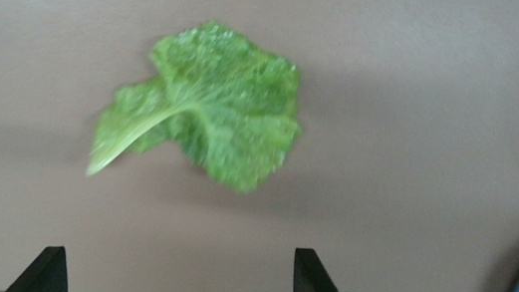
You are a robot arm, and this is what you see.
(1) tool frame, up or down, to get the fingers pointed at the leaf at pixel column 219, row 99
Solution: In the tool frame, pointing straight at the leaf at pixel column 219, row 99 requires the gripper to move up.
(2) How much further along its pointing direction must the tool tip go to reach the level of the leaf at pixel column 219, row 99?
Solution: The approach-axis offset between the TCP and the leaf at pixel column 219, row 99 is 142 millimeters.
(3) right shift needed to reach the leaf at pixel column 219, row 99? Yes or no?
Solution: yes
